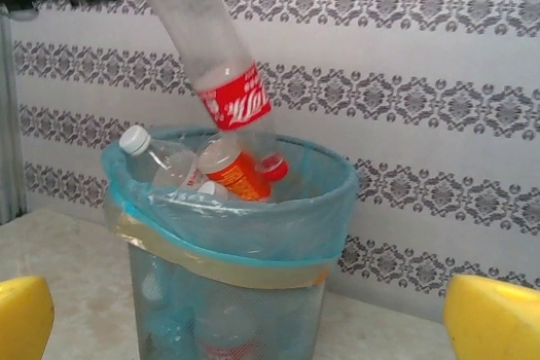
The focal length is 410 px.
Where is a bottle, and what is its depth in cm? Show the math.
Location: (219, 64)
Edges: (196, 89), (252, 58)
Apparent size = √((252 - 196)² + (89 - 58)²) = 64 px
Real size ≈ 6.0 cm
Depth = focal length · real size / apparent size = 410 · 6.0 / 64 = 38.4 cm
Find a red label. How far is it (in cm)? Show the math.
Location: (236, 103)
Edges: (210, 114), (263, 88)
Apparent size = √((263 - 210)² + (114 - 88)²) = 59 px
Real size ≈ 5.7 cm
Depth = focal length · real size / apparent size = 410 · 5.7 / 59 = 39.6 cm
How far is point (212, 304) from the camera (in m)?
0.361
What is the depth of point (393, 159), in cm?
61.7
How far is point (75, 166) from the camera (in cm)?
86.1
